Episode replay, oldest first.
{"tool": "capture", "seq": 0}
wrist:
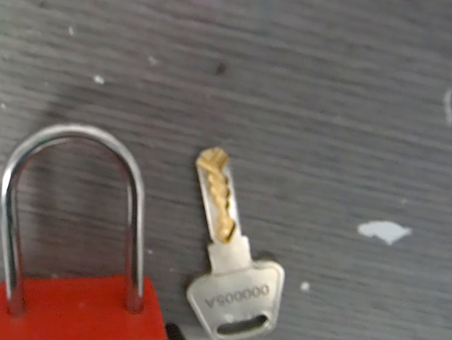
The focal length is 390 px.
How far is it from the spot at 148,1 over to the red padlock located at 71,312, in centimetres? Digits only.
6.4

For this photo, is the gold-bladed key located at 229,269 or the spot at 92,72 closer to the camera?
spot at 92,72

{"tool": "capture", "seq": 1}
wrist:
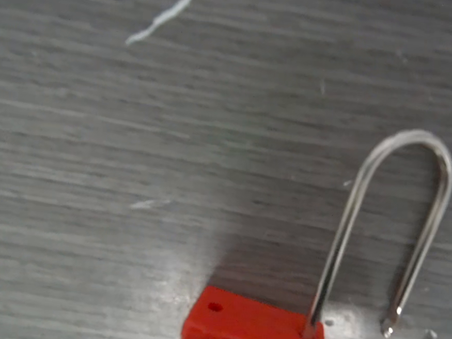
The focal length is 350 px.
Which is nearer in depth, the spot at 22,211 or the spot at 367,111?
spot at 367,111

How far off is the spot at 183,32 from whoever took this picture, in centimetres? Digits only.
9.5

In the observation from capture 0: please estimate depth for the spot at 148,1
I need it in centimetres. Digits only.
7.4

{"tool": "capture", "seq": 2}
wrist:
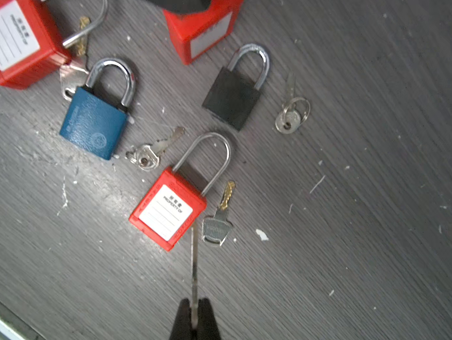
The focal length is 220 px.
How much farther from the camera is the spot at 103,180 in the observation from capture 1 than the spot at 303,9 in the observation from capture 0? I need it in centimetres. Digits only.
2.1

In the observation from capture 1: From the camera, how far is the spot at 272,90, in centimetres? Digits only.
9.3

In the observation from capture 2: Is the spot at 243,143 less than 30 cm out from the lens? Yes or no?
yes

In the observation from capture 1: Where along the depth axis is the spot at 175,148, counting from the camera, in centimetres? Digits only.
10.1

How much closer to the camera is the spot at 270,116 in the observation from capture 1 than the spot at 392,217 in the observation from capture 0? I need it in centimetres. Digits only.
2.3

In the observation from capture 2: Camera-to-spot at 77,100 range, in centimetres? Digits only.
13.7

